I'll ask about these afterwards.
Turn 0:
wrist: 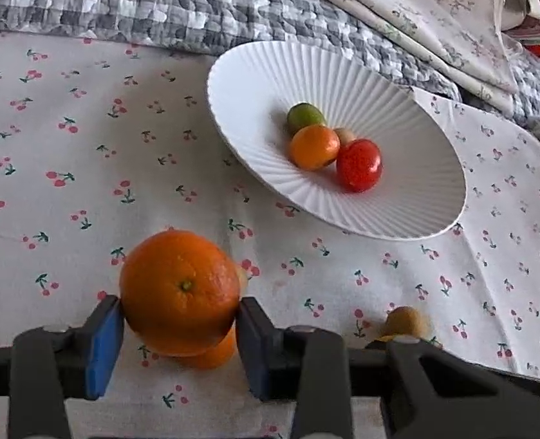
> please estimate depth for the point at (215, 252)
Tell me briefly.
Somewhere near 0.146m.
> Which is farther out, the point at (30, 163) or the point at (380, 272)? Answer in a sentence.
The point at (380, 272), it's more distant.
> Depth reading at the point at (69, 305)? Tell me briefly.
About 0.230m.
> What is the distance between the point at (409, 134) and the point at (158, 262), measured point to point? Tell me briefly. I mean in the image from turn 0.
roughly 0.321m
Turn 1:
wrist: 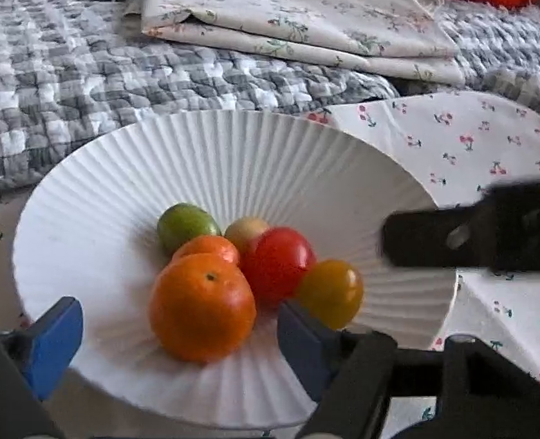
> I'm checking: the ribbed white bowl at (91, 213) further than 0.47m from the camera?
No
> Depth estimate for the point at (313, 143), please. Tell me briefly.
0.302m or so.
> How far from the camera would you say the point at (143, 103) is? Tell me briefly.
About 0.321m.
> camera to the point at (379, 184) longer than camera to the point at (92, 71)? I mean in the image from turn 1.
No
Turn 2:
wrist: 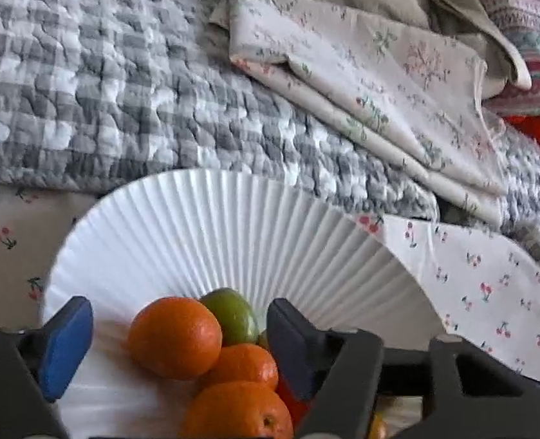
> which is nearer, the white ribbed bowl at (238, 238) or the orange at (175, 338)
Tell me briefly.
The orange, by the look of it.
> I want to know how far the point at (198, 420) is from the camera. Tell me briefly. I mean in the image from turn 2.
About 0.161m from the camera.
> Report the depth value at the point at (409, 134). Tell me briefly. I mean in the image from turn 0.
Depth: 0.406m.
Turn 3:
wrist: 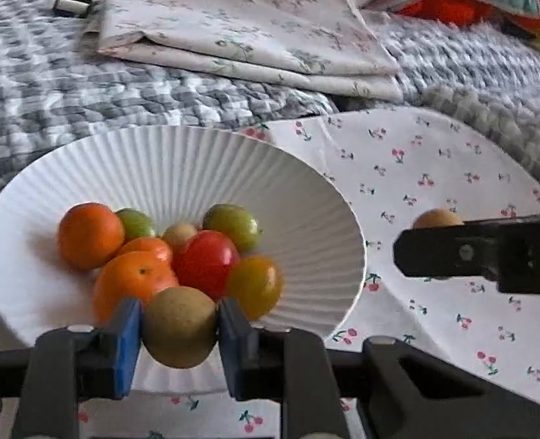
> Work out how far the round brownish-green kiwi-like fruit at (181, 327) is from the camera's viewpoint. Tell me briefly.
Depth: 0.136m.
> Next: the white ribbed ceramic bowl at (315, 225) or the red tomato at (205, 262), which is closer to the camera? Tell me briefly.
the red tomato
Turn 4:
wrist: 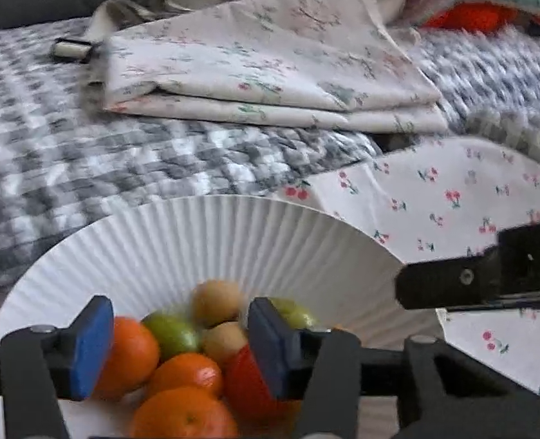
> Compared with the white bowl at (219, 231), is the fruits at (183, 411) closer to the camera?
Yes
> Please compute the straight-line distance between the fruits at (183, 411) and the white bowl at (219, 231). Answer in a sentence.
The distance is about 0.140m.
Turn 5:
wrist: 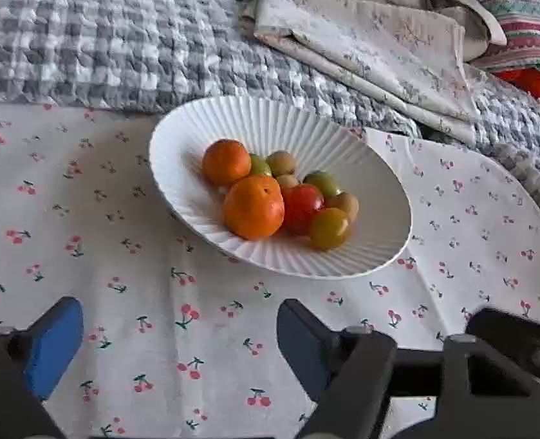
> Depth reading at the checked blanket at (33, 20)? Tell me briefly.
Maybe 0.398m.
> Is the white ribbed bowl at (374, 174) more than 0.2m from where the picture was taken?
Yes
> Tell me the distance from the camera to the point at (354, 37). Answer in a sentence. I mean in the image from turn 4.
Its depth is about 0.492m.
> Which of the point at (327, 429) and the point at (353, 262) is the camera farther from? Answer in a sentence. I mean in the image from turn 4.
The farther one is the point at (353, 262).
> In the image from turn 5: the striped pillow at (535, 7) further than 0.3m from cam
Yes
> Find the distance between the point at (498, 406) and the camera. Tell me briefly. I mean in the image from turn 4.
0.071m, roughly.
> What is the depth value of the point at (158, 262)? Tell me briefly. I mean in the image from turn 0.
0.139m, roughly.
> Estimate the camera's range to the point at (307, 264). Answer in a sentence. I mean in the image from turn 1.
The camera is 0.222m from the point at (307, 264).
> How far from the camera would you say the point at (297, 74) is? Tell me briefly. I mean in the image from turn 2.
Approximately 0.352m.
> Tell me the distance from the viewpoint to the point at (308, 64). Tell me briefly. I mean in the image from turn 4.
Depth: 0.463m.
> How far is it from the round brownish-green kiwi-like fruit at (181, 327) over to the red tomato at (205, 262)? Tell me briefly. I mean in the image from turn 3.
Around 0.116m.
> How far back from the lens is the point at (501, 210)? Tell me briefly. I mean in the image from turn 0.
Maybe 0.431m.
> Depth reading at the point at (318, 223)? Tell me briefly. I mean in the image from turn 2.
0.293m from the camera.
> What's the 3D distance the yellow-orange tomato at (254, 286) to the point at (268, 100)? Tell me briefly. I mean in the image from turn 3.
Best guess: 0.226m.
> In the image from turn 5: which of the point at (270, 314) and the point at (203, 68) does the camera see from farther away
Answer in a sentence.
The point at (203, 68) is deeper.
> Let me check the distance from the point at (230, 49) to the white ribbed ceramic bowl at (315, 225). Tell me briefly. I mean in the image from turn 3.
0.208m or so.
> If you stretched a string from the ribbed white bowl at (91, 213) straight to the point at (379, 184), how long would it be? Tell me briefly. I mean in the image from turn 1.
Close to 0.164m.
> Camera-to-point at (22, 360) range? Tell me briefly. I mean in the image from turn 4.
About 0.080m from the camera.
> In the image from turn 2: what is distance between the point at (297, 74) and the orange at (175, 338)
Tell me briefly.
Just about 0.239m.
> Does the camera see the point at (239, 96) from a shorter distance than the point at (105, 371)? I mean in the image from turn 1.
No
